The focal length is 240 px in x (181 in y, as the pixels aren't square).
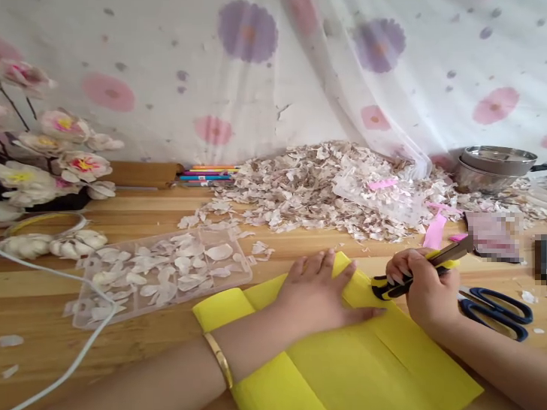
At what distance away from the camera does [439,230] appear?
396 millimetres

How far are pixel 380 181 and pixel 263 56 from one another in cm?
36.0

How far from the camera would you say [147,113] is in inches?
21.45

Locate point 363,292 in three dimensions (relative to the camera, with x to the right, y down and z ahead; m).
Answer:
(0.122, 0.159, 0.292)

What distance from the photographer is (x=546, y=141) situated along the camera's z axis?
19.93 inches

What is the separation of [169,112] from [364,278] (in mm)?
545

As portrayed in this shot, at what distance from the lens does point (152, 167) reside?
1.940ft

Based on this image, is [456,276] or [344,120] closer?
[456,276]

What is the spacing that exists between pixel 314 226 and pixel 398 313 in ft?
0.738

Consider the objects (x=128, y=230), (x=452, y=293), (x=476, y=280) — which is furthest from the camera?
(x=128, y=230)

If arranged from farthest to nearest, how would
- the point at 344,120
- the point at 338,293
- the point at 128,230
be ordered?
the point at 344,120
the point at 128,230
the point at 338,293

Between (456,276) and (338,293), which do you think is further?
(338,293)

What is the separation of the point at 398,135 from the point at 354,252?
0.357 m

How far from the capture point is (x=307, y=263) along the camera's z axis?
1.034 ft

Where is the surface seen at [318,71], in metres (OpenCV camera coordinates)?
(0.086, -0.321, 0.447)

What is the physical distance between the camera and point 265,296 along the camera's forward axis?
0.306m

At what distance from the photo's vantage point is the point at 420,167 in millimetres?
513

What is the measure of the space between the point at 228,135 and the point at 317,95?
0.707 feet

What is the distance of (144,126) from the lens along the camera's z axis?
22.40 inches

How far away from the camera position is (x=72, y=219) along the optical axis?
0.486 m

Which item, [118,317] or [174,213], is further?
[174,213]

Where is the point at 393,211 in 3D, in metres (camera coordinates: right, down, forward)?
(0.237, 0.016, 0.425)

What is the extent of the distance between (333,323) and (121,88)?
610mm
